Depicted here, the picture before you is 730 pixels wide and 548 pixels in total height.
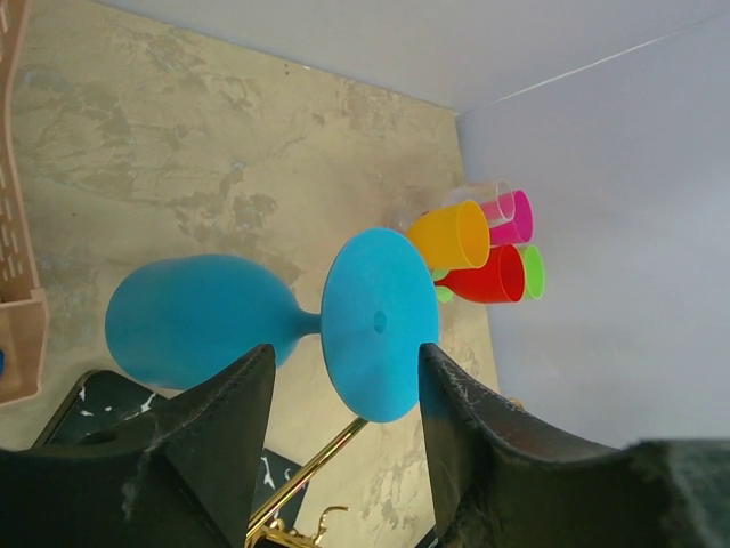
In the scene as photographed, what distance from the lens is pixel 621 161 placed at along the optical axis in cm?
77.3

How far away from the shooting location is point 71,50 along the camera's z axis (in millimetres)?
370

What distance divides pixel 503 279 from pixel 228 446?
0.594 meters

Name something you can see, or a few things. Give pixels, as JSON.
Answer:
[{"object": "blue wine glass", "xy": [194, 321]}]

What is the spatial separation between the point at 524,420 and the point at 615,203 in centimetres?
82.6

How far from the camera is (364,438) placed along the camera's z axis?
0.597m

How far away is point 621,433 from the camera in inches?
32.34

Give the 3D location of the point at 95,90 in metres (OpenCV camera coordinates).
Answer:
(-0.240, -0.163, 0.382)

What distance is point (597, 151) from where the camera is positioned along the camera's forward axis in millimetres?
796

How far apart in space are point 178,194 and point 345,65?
1.056ft

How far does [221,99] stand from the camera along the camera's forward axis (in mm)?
479

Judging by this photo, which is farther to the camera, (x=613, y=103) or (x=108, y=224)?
(x=613, y=103)

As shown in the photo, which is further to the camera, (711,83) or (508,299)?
(711,83)

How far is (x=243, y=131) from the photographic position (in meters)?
0.498

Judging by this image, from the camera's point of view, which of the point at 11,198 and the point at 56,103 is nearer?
the point at 11,198

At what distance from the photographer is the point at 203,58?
1.533ft

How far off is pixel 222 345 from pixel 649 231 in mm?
785

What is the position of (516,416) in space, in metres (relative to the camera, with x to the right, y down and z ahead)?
(0.029, 0.027, 0.087)
